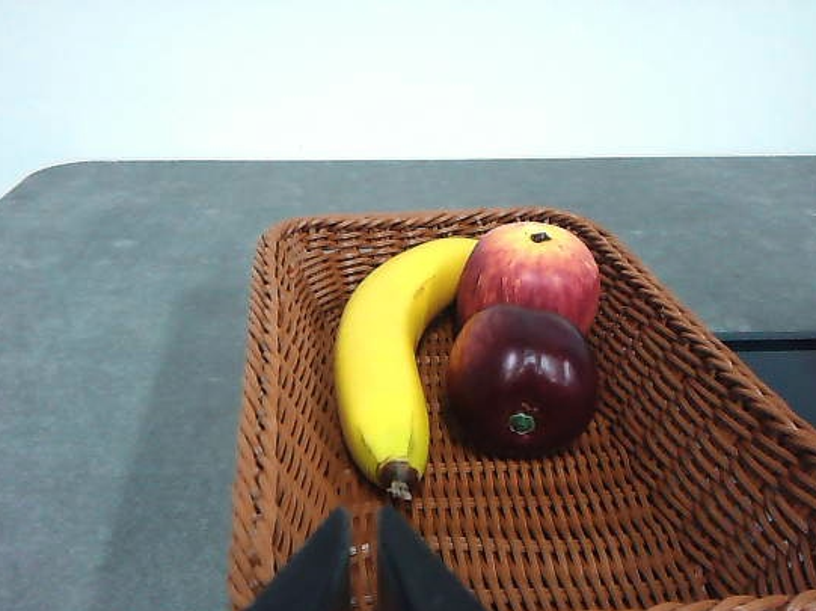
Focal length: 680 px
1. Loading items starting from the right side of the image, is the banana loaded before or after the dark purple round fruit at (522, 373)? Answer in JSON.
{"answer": "after"}
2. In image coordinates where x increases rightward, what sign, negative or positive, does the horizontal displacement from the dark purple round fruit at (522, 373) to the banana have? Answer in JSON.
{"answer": "negative"}
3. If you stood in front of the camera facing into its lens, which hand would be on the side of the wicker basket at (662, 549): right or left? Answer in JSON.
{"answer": "left"}
